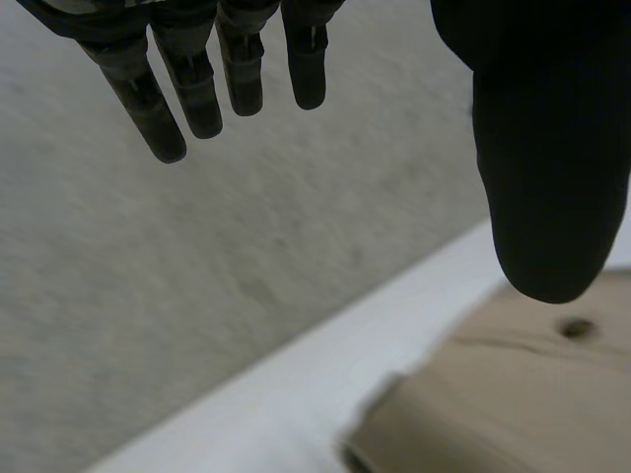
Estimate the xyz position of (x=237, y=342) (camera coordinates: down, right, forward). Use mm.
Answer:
(156, -120, 587)

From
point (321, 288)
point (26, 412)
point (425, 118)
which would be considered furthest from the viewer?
point (425, 118)

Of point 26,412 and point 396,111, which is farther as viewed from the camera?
point 396,111

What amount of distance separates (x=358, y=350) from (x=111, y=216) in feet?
1.26

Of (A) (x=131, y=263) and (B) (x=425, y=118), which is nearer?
(A) (x=131, y=263)

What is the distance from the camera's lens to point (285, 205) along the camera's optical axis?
63.2 centimetres

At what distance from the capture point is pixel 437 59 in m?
0.78

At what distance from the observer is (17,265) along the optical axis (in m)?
0.49

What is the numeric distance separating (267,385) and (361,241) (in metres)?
0.29

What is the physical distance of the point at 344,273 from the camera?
2.180 feet

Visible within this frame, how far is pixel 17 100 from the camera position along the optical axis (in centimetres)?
49.9

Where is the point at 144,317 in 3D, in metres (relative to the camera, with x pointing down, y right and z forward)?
(0.110, -0.241, 0.540)

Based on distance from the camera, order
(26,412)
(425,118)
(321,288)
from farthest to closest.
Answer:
(425,118)
(321,288)
(26,412)

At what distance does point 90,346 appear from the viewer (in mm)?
512

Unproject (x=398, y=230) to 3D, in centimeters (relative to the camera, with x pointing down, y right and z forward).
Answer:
(-1.8, 15.2, 71.3)

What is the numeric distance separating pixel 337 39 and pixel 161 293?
52.6 cm

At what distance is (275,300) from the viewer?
61.5 cm

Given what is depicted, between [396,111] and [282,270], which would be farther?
[396,111]

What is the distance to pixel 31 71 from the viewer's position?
50.7cm

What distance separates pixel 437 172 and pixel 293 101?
1.027 feet

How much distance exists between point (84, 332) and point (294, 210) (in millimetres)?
346

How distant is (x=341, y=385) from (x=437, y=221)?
420mm

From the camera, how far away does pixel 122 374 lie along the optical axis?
1.722ft
